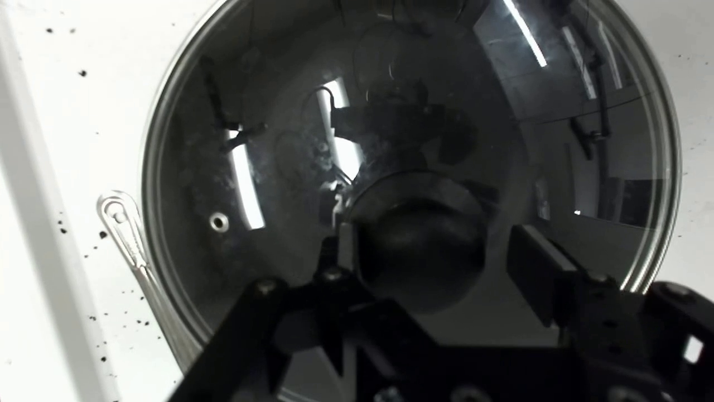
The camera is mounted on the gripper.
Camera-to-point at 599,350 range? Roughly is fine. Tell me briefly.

87 mm.

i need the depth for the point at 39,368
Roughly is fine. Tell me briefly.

About 363 mm.

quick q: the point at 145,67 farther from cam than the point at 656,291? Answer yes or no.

Yes.

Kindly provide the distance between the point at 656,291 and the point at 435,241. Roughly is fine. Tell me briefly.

65 mm

